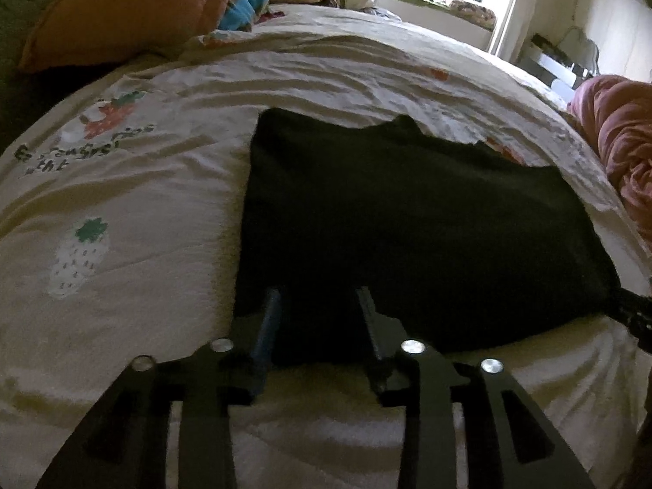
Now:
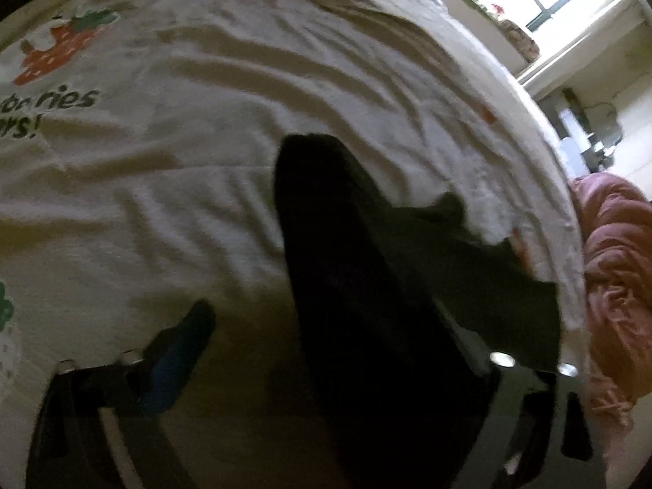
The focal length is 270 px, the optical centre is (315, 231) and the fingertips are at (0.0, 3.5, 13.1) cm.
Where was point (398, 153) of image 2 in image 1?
[357, 109]
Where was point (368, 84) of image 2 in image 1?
[323, 82]
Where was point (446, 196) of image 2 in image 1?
[397, 120]
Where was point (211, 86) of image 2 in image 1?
[221, 107]
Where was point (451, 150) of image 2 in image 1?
[406, 102]
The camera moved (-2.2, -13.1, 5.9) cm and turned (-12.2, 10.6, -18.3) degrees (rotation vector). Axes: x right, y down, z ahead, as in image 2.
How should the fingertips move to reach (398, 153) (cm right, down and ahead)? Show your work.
Match in image 1: (357, 109)
Lens distortion: too large to triangulate
Depth by eye: about 22.0 cm
Right of the camera: about 7.2 cm
Down from the camera: about -6.8 cm
From the fingertips = (right, down, depth) - fingertips = (7.2, -6.8, 22.0) - (0.0, 3.5, 13.1) = (7.2, -10.3, 8.9) cm
Is that point where the fingertips would close? no
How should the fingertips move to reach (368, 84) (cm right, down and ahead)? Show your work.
Match in image 1: (323, 82)
Lens distortion: too large to triangulate
Depth by eye: about 24.0 cm
Right of the camera: about 5.3 cm
Down from the camera: about -14.9 cm
From the fingertips = (right, down, depth) - fingertips = (5.3, -14.9, 24.0) - (0.0, 3.5, 13.1) = (5.3, -18.4, 10.9) cm
Is that point where the fingertips would close? no
